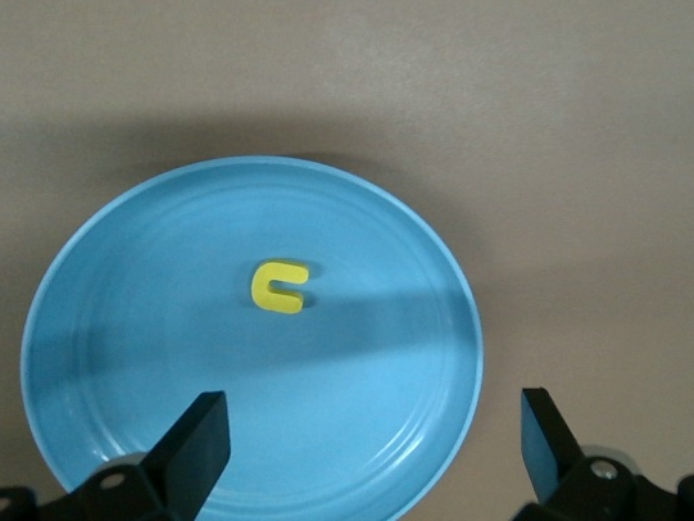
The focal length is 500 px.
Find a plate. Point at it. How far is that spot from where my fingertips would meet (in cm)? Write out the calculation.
Where the fingertips would meet: pixel (375, 395), depth ~ 16.4 cm
Plate: pixel (352, 392), depth ~ 24.6 cm
Ahead = object depth - fingertip depth = 24.6 - 16.4 = 8.2 cm
Right of the fingertips ~ -1.7 cm
Down from the fingertips ~ 2.8 cm
Distance = sqrt(ahead**2 + right**2 + down**2) = sqrt(8.2**2 + (-1.7)**2 + 2.8**2) = 8.8 cm
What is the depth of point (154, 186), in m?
0.192
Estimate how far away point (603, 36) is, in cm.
23.5
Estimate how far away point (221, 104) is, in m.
0.216
